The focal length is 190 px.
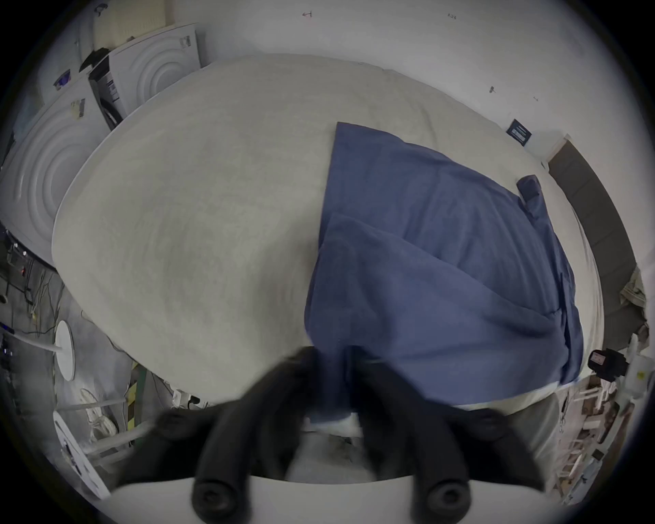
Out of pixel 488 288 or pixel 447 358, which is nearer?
pixel 447 358

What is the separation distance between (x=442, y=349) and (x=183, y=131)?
0.494m

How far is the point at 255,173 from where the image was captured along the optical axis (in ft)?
0.661

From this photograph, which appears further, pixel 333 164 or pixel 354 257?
pixel 333 164

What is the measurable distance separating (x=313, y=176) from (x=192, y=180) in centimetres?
15.3

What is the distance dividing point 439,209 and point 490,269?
0.107 m

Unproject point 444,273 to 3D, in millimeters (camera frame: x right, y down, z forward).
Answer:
(122, 11, 181)

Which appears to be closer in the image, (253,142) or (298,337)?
(298,337)

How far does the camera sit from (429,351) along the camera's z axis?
0.517 ft

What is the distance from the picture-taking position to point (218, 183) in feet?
0.627

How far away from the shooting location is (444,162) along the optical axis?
25.0 cm

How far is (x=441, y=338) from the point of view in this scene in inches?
6.39

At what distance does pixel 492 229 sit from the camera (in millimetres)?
222

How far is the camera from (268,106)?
0.878 ft

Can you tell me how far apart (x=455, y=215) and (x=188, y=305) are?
0.320 m

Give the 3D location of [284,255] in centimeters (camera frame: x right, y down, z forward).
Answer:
(-3.8, -0.7, 16.9)

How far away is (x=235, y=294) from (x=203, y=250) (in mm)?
58

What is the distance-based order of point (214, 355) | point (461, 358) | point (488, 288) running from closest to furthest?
point (214, 355)
point (461, 358)
point (488, 288)

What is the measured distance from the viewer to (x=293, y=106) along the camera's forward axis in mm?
271

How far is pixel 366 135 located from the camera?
0.806 feet

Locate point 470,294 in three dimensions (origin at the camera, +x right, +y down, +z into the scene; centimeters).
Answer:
(15.9, 3.5, 17.6)

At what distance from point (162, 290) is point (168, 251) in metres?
0.041

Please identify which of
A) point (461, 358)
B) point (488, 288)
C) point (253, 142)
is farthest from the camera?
point (253, 142)
